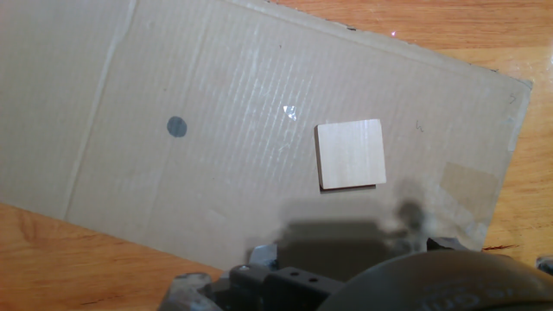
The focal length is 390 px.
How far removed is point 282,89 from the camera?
418 mm

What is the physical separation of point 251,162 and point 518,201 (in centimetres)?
28.9

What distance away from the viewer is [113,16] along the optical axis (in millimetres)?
415

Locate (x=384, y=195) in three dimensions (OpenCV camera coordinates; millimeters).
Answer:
(110, 40, 419)

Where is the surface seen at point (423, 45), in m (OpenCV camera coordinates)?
(0.151, -0.120, 0.419)

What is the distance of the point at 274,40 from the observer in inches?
16.44

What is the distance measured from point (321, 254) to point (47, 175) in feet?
0.998

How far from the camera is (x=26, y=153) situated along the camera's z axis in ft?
1.370

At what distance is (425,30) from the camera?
419mm

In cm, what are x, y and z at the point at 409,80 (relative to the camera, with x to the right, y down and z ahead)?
(13.5, -8.2, 41.8)

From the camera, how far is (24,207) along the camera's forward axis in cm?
42.0

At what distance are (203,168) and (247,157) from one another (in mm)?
49

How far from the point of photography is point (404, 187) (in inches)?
16.48

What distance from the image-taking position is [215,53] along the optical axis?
0.418 metres

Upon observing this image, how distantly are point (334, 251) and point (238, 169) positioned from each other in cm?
13.6

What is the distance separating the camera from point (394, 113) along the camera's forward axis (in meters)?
0.418

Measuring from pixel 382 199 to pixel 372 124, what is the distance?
99 millimetres

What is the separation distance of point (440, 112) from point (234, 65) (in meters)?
0.225
